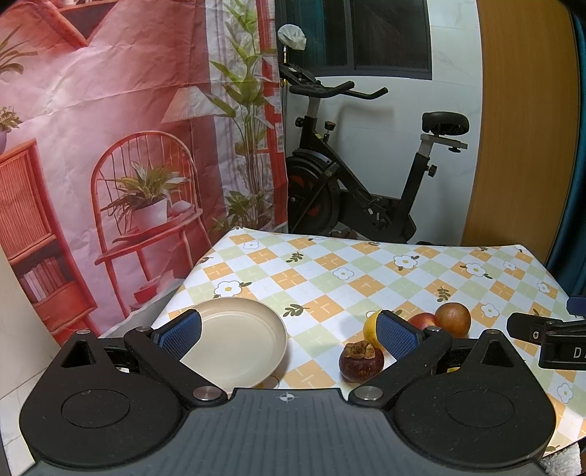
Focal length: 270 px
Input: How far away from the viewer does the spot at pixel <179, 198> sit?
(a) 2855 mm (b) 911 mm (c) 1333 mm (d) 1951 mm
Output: (b)
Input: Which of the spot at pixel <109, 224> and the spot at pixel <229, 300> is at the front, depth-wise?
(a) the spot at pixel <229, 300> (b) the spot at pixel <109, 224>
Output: (a)
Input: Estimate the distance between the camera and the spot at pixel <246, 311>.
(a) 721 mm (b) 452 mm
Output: (b)
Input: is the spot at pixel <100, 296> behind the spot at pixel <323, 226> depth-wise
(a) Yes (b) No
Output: (b)
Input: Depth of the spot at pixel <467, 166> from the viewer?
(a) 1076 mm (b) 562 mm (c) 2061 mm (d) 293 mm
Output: (a)
